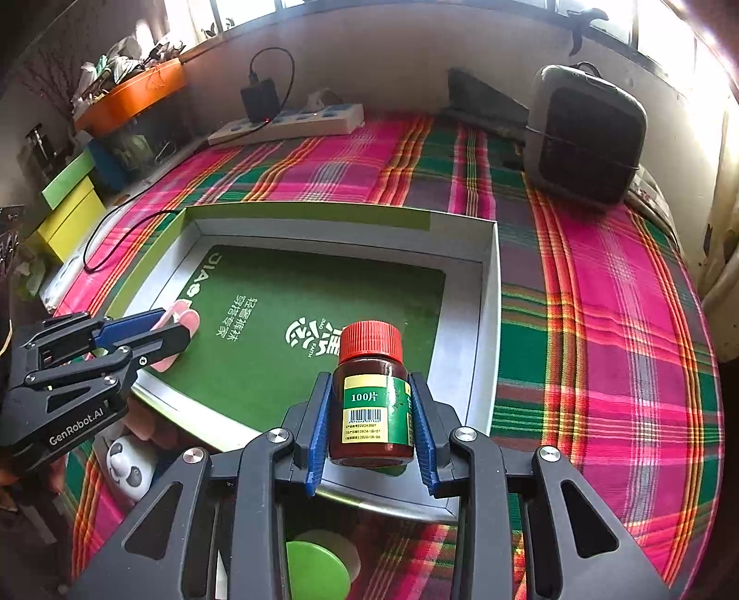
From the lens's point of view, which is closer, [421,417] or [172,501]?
[172,501]

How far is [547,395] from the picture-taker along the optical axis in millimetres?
123

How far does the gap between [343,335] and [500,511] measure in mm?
92

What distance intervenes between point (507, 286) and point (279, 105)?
427 millimetres

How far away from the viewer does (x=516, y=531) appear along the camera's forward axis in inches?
3.41

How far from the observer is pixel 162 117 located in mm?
356

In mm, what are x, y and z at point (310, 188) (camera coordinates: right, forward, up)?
(-53, 244, 113)

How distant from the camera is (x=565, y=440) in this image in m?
0.108

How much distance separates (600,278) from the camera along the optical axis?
0.528 ft

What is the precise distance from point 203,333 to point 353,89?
1.373ft

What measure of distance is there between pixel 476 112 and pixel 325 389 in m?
0.406

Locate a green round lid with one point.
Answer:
(319, 568)

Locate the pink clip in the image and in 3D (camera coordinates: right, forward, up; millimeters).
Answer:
(183, 319), at (-116, 151, -6)

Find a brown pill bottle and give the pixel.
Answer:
[377,406]

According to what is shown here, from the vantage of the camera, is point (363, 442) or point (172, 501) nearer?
point (172, 501)

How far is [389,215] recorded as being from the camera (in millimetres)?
161

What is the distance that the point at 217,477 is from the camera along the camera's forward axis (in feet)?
0.200

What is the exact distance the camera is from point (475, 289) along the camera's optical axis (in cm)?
16.0

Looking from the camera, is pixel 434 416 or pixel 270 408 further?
pixel 270 408

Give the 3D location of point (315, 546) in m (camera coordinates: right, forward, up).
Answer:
(-0.019, 0.074, -0.085)

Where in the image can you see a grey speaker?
[587,134]
